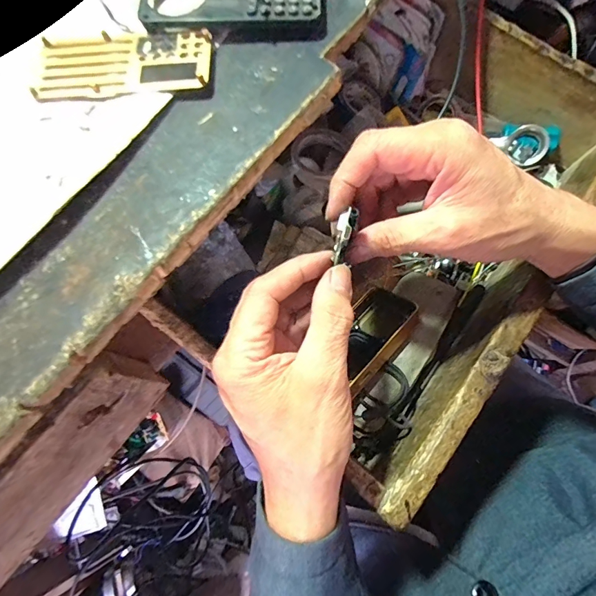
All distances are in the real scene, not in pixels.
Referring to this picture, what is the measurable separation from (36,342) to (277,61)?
20.6 cm

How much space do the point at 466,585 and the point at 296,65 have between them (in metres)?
0.398

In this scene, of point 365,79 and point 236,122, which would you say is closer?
point 236,122

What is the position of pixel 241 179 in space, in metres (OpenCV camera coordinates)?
(-0.031, -0.066, 0.214)

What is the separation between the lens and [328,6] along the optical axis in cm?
24.7

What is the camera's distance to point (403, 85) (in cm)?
41.1

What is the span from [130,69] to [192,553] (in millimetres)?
892

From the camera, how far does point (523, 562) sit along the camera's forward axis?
302 mm

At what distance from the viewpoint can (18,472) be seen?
250mm

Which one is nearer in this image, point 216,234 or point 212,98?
point 212,98

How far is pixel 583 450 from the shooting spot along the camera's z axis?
36.4 cm

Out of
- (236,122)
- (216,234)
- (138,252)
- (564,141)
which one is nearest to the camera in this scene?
(138,252)

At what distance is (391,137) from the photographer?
0.210 m

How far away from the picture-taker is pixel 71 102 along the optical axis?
22.7 centimetres

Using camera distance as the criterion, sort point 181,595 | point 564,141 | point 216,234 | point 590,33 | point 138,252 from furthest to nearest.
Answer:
point 181,595 → point 590,33 → point 564,141 → point 216,234 → point 138,252

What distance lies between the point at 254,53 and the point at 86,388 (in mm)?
240

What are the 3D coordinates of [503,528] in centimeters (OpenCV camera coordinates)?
(17.5, 19.6, 32.9)

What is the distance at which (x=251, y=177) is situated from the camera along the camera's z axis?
0.221 metres

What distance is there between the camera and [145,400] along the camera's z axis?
0.348 m

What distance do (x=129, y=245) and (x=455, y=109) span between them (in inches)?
14.52

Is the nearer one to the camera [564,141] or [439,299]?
[439,299]

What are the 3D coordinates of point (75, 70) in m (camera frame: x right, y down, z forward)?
(-0.133, -0.136, 0.231)

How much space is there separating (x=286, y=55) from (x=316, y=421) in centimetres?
21.3
